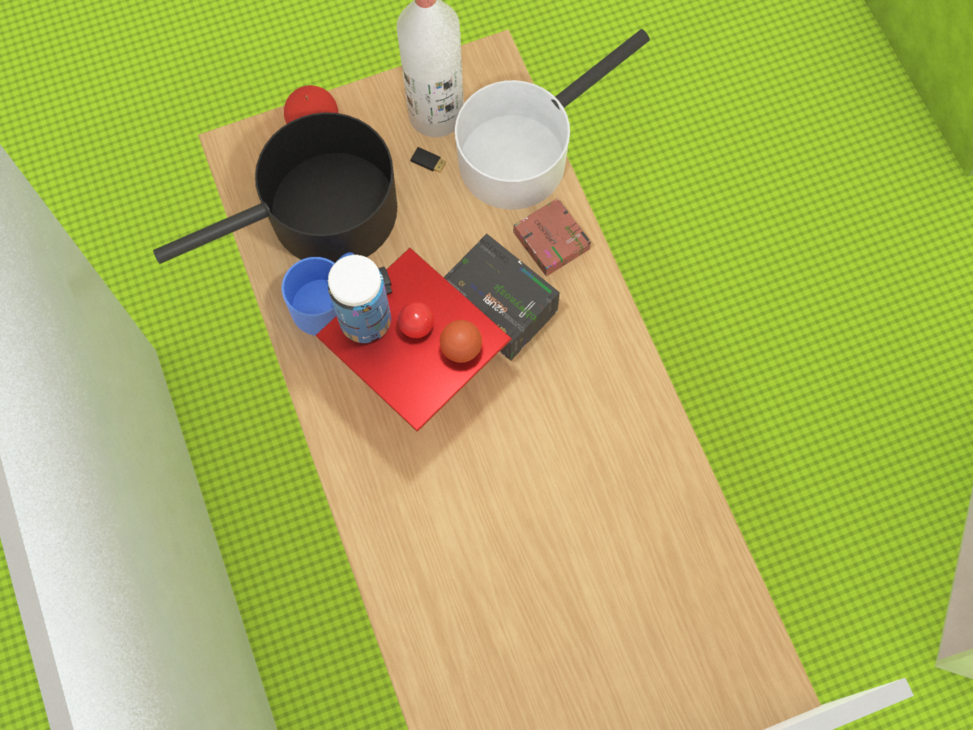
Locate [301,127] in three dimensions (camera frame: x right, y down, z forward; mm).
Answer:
(-275, -351, 1868)

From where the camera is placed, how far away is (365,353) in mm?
1712

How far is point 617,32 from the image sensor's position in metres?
2.896

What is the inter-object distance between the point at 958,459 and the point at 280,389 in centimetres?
139.3

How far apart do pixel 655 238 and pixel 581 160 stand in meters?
0.245

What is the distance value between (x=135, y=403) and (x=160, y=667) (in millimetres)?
655

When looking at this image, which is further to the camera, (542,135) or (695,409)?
(695,409)

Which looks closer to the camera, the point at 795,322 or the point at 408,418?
the point at 408,418

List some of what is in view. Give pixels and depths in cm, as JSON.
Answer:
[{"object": "pot", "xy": [315, 191], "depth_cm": 193.2}]

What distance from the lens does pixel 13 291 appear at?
1573mm

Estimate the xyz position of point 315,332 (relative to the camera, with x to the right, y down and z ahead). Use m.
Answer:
(-0.251, -0.048, 1.843)

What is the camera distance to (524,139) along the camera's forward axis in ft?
6.424

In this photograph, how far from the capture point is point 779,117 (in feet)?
9.242

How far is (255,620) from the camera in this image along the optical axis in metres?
2.460

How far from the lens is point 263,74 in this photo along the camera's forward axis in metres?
2.869

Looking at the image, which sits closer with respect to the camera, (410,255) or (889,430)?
(410,255)

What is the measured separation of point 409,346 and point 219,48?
1464 millimetres

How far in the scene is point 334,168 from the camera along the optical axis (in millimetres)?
1945
